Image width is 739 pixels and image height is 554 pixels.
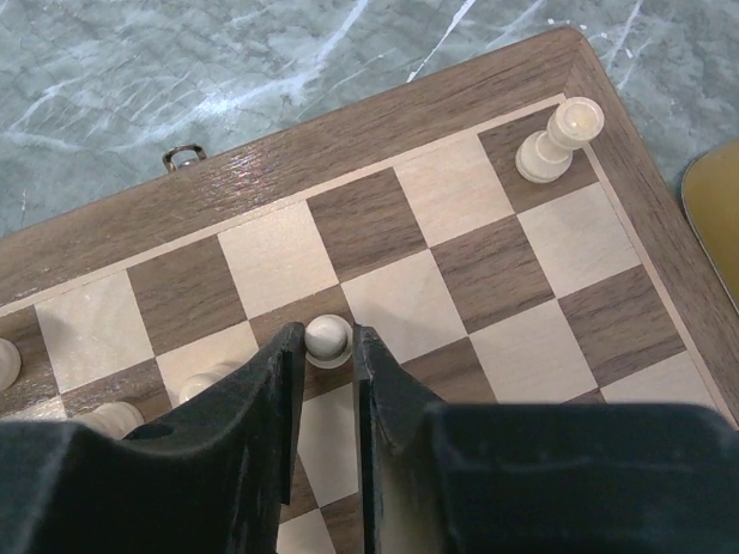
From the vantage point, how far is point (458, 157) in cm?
17.3

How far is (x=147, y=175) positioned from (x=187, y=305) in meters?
0.063

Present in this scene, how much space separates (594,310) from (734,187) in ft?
0.211

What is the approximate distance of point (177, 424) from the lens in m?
0.079

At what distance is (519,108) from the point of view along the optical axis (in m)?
0.177

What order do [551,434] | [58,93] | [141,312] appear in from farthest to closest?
[58,93], [141,312], [551,434]

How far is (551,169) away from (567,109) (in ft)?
0.081

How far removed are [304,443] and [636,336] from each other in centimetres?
10.8

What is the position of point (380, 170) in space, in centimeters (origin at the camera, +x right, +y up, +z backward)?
(0.3, 3.5, -17.1)

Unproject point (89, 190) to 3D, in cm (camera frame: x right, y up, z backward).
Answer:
(-10.6, 3.3, -19.1)

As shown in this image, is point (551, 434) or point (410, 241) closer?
point (551, 434)

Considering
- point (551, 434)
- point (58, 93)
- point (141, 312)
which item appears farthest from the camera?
point (58, 93)

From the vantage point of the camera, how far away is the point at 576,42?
18.2cm

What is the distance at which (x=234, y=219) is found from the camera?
0.545 feet

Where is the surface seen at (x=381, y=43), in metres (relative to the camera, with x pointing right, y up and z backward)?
(0.005, 0.093, -0.206)

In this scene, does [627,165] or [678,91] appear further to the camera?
[678,91]

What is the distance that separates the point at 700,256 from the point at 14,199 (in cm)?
24.2

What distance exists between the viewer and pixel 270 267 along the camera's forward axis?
0.164 metres

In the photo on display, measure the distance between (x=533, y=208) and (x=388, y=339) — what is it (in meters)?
0.064

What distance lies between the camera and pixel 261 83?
0.660ft

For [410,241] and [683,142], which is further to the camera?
[683,142]

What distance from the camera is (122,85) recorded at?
19.8 centimetres

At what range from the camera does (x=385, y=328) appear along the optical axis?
0.162m
